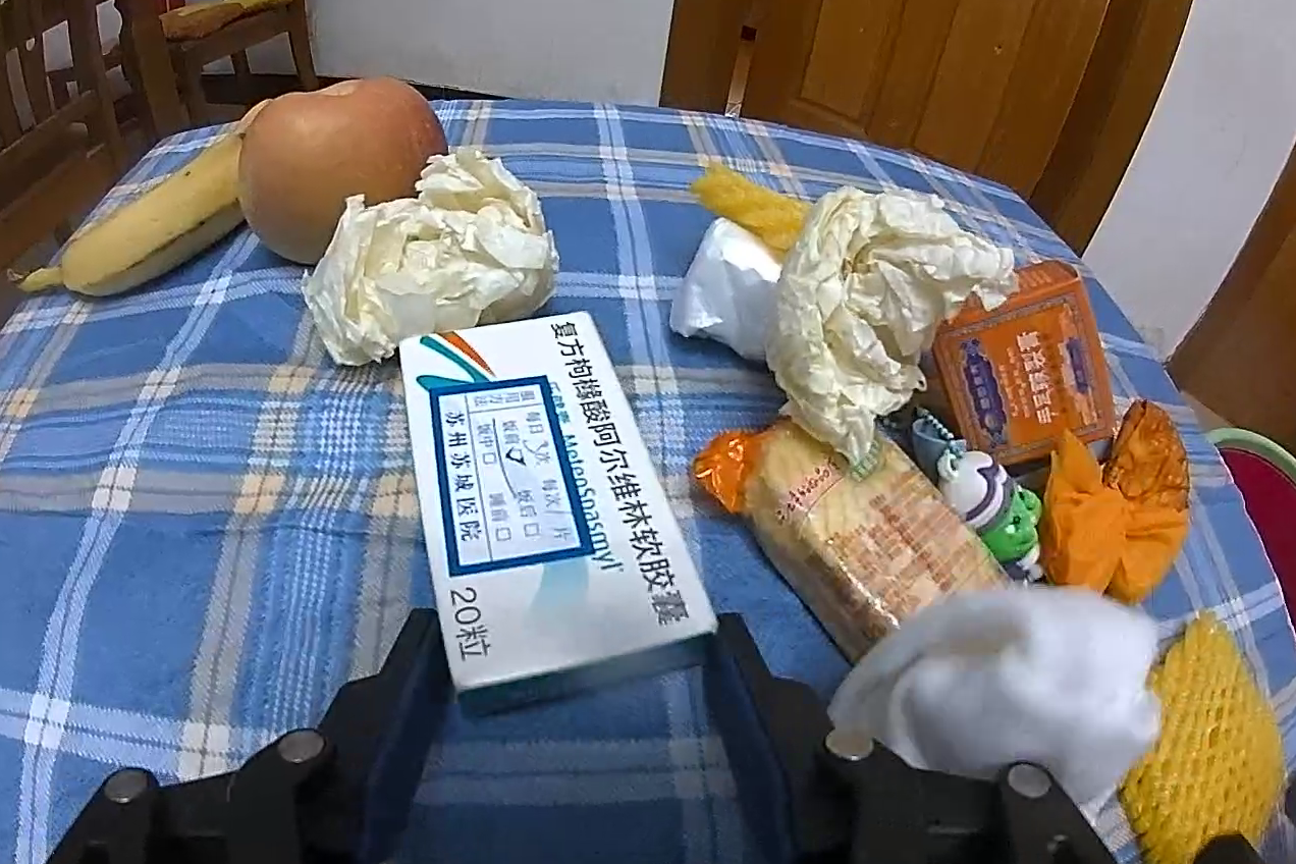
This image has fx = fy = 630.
The apple stays where it is. Does the orange carton @ (1025, 373) need to be moved left or right to reach it?
A. right
B. left
B
Measured from the camera's view, what's the offset of the orange carton @ (1025, 373) from the white medicine box @ (551, 495) in left/right, up/down and forward/back?
A. 12.0 cm to the left, then 3.0 cm down, then 1.1 cm forward
B. 12.0 cm to the left, then 3.0 cm up, then 1.1 cm forward
C. 12.0 cm to the right, then 3.0 cm up, then 1.1 cm forward
D. 12.0 cm to the right, then 3.0 cm down, then 1.1 cm forward
C
The apple: which way does the small toy have to move to get there, right or left?
A. right
B. left
B
From the cracker pack @ (877, 546) to the banana @ (154, 220): what is the 3D move in camera-relative left/right, up/down and forward/back?
A. 21.9 cm to the right, then 10.6 cm down, then 5.2 cm forward
B. 21.9 cm to the left, then 10.6 cm up, then 5.2 cm forward
C. 21.9 cm to the left, then 10.6 cm down, then 5.2 cm forward
D. 21.9 cm to the right, then 10.6 cm up, then 5.2 cm forward
B
At a 2.2 cm opening, is the white medicine box @ (551, 495) too wide for the gripper fingers?
A. Yes
B. No
A
